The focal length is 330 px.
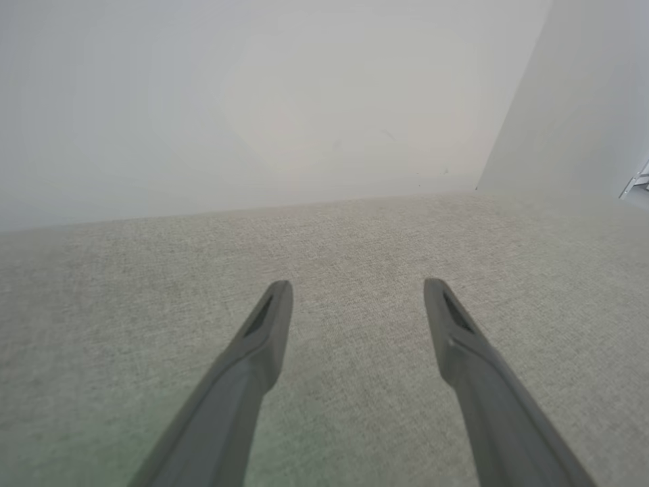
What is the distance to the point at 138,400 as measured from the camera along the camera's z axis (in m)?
0.133

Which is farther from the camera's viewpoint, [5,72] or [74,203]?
[74,203]

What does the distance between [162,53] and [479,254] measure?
0.305 meters

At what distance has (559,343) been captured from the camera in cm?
16.0

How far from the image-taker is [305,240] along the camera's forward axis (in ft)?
0.719

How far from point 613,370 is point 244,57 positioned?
36.8 centimetres

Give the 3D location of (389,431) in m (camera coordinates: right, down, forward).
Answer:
(0.025, 0.072, 0.126)

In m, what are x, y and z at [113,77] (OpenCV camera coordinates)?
(-0.174, -0.138, 0.284)

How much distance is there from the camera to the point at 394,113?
43.4cm

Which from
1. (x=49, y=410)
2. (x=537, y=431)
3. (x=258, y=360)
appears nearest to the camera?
(x=537, y=431)

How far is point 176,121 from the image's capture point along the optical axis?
1.067ft

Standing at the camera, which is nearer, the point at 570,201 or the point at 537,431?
the point at 537,431

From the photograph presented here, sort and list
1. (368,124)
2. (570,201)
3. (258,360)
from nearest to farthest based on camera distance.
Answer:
(258,360) → (570,201) → (368,124)

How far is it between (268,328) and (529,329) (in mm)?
149

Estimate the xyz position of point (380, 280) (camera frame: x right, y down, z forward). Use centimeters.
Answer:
(3.2, 2.1, 19.0)

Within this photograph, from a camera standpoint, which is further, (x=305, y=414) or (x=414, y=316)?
(x=414, y=316)

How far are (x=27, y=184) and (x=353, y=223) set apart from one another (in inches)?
11.15

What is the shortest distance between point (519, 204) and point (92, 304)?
12.94 inches

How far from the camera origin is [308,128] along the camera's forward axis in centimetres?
39.1

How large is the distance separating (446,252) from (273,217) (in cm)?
12.3

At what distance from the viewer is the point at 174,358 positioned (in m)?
0.147

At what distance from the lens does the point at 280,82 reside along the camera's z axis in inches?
13.62

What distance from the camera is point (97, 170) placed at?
318 mm
